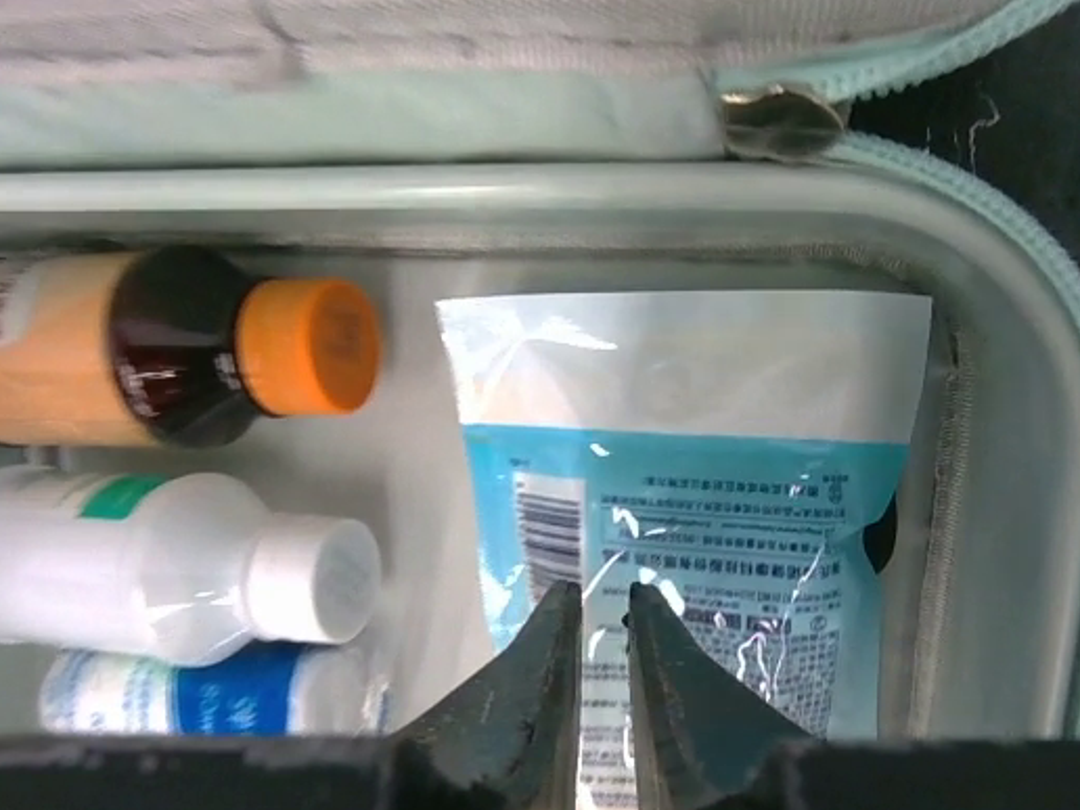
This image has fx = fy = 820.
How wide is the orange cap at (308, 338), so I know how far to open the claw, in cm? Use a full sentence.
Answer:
The orange cap at (308, 338) has a width of 2.9 centimeters.
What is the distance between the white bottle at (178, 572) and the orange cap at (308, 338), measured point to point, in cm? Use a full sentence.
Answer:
Measured point to point, the white bottle at (178, 572) and the orange cap at (308, 338) are 6.2 centimeters apart.
